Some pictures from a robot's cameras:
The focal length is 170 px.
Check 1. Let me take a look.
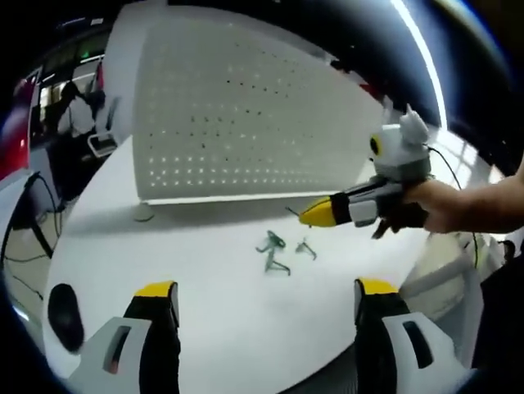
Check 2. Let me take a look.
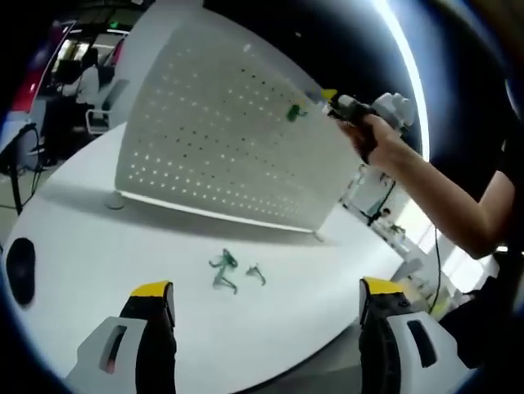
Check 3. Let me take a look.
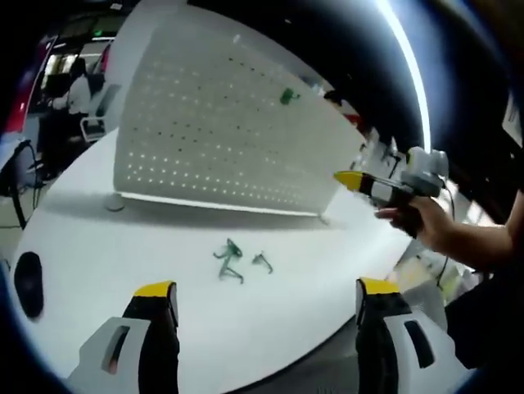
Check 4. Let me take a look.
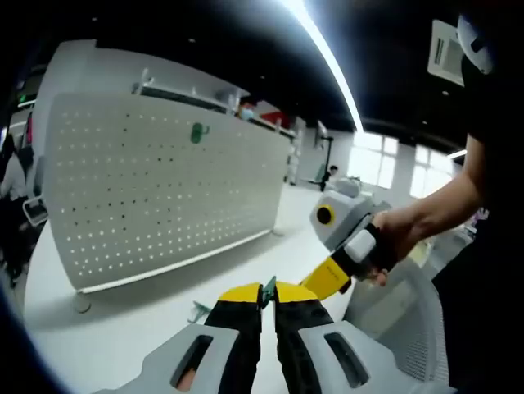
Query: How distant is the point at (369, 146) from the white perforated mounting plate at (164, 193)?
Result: 548.2 cm
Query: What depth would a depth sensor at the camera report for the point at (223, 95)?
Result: 303.8 cm
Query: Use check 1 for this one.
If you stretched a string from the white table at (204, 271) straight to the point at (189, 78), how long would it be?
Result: 31.5 cm
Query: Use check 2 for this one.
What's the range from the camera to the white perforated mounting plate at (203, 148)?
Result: 33.0 cm
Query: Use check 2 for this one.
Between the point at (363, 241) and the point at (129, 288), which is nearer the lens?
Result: the point at (129, 288)
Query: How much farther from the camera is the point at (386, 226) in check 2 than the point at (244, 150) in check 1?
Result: 259.8 cm
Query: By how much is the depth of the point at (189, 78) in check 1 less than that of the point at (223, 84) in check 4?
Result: 272.5 cm
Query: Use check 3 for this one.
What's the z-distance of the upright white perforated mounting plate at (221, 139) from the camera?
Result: 34.2 cm
